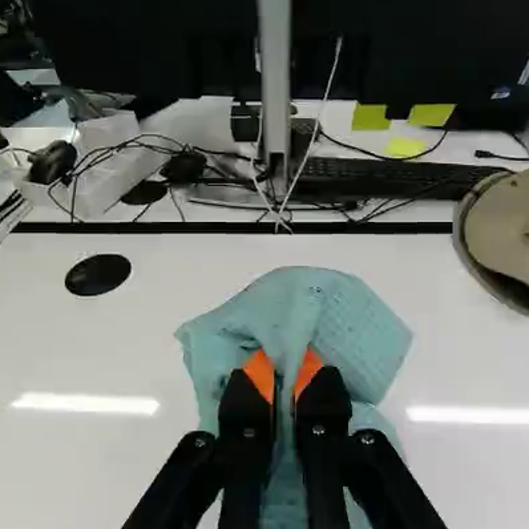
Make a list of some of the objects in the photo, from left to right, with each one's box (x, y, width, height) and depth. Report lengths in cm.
black computer mouse: [28, 140, 49, 45]; 54.9 cm
black computer mouse: [65, 254, 67, 42]; 45.2 cm
black keyboard: [294, 157, 212, 46]; 56.3 cm
yellow sticky note: [352, 104, 39, 26]; 57.9 cm
yellow sticky note: [385, 138, 42, 20]; 72.0 cm
yellow sticky note: [408, 104, 48, 24]; 58.6 cm

